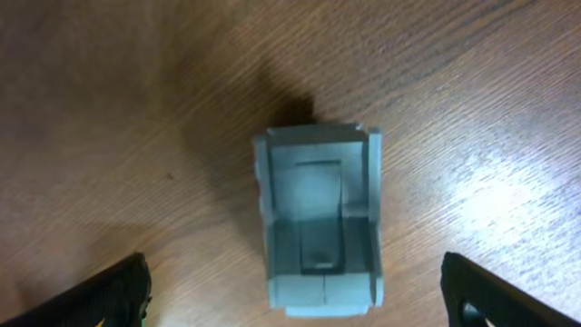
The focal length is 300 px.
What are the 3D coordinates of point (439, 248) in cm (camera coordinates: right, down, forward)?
(9.9, 5.6, 19.0)

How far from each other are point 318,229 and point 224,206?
0.088m

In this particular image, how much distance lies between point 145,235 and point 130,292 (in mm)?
124

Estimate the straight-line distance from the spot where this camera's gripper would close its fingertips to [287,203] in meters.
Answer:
0.030

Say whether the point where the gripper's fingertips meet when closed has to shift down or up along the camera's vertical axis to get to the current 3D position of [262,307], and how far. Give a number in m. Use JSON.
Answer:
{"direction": "down", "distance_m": 0.069}

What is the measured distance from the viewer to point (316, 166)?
4.47 inches

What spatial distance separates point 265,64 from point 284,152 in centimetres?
7.2

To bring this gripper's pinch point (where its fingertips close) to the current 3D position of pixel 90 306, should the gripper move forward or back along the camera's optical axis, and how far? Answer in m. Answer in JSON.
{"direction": "back", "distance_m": 0.026}

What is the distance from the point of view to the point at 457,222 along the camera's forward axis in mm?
184

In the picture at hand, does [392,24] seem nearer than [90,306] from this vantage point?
No

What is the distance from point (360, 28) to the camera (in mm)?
154

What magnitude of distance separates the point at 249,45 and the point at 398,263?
0.165 meters

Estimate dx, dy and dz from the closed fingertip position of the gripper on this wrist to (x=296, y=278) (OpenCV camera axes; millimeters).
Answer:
(3, 9, 18)

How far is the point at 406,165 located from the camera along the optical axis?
0.574 feet

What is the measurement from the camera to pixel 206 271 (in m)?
0.204

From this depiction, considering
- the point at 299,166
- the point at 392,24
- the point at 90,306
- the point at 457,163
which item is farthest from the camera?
the point at 457,163

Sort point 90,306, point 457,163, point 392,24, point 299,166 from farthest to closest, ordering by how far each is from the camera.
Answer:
1. point 457,163
2. point 392,24
3. point 299,166
4. point 90,306

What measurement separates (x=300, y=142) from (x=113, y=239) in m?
0.164

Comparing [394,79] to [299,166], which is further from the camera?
[394,79]

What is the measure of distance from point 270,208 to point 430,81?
11.4 centimetres

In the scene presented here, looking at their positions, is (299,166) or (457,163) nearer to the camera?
(299,166)

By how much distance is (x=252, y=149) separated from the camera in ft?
0.580

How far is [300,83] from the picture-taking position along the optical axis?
164mm

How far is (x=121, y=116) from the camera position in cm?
17.5

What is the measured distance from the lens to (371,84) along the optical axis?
0.162 m

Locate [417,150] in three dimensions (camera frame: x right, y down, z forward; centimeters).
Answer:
(7.6, -0.7, 17.2)

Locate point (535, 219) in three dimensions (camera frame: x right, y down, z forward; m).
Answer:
(0.154, 0.035, 0.182)
